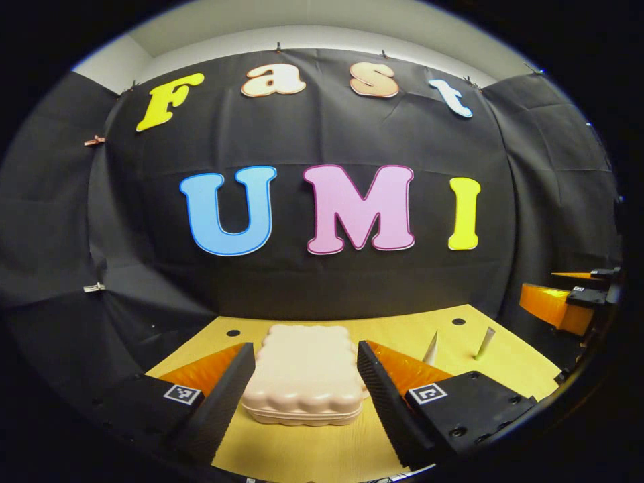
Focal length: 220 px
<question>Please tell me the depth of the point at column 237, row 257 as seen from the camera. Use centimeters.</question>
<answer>Approximately 67.8 cm</answer>
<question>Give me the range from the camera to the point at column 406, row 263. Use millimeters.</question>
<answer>Approximately 704 mm</answer>
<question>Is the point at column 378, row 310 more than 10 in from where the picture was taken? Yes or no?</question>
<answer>Yes</answer>
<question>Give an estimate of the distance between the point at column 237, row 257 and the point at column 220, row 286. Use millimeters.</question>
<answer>Approximately 156 mm</answer>
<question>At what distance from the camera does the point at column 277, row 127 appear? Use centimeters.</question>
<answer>Approximately 59.8 cm</answer>
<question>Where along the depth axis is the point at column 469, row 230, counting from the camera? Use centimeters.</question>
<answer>Approximately 66.6 cm</answer>
